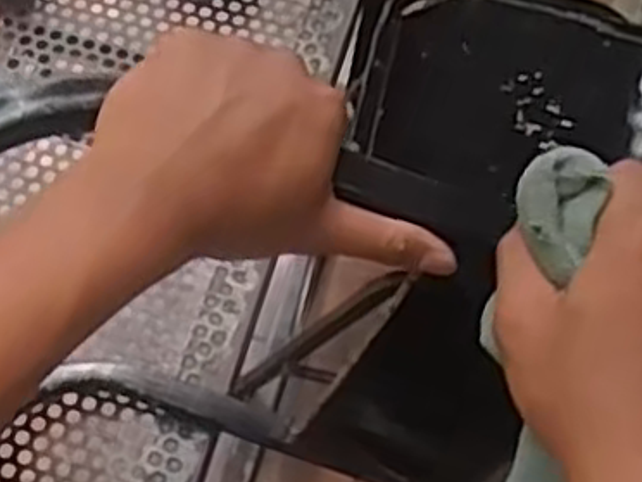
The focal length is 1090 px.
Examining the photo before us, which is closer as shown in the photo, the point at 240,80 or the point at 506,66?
the point at 240,80

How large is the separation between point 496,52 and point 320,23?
0.394 meters

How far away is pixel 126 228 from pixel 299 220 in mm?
76

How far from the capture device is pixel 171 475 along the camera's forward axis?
2.325ft

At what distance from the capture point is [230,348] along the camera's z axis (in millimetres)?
756

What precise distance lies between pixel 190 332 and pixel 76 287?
15.82 inches

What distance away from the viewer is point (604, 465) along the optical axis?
0.346 metres

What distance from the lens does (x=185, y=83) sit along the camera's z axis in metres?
0.419

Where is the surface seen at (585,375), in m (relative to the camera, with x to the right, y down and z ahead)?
(0.085, 0.044, 0.362)

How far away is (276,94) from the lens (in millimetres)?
422

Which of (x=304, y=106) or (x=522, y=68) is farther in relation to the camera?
(x=522, y=68)

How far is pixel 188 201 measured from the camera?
39.6 cm

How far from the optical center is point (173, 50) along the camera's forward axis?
0.432 metres

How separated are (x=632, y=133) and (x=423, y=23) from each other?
0.253 meters

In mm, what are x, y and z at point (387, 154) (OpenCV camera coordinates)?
(67, -89, 1156)

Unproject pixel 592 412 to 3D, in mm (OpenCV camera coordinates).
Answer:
(86, 55, 356)

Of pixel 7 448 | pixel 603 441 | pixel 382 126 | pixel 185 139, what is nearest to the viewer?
pixel 603 441

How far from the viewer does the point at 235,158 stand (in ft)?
1.336

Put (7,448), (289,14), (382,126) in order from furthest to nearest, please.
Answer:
(382,126) → (289,14) → (7,448)

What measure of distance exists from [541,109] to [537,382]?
2.842 feet

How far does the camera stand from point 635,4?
1.881m

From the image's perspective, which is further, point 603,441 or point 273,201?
point 273,201

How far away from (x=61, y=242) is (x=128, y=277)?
2.7 centimetres
